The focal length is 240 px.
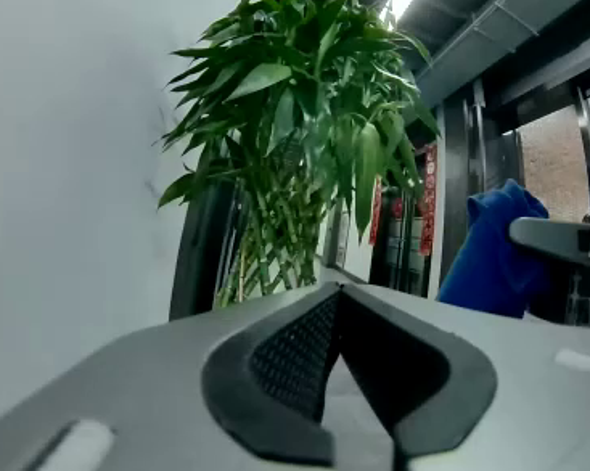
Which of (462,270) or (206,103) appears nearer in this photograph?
(462,270)

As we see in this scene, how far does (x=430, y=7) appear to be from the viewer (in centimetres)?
142.9

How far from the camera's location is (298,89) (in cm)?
37.5

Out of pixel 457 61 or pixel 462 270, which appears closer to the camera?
pixel 462 270

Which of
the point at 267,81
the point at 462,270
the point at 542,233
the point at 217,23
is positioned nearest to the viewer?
the point at 542,233

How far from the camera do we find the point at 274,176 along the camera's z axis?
520 millimetres

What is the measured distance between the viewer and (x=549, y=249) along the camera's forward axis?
5.67 inches

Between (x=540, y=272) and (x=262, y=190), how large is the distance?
0.505 m

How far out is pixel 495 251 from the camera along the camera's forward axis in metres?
0.181

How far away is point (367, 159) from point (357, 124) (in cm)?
7.7

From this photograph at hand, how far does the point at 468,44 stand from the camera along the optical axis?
57.33 inches

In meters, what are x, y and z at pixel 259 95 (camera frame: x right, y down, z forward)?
(-0.083, -0.286, 0.452)

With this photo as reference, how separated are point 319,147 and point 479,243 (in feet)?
0.915

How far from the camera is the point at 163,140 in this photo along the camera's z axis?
581 millimetres

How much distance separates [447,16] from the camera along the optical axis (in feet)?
4.789

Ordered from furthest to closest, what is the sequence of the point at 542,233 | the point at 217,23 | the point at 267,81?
1. the point at 217,23
2. the point at 267,81
3. the point at 542,233

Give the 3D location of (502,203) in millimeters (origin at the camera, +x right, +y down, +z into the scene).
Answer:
(192, -19, 178)

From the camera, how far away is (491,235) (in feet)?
0.603

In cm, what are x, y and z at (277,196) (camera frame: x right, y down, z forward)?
(-4.1, -8.5, 54.5)

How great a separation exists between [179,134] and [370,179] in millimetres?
405

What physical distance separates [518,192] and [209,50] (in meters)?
0.549

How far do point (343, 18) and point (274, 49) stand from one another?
19.6 cm

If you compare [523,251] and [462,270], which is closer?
[523,251]
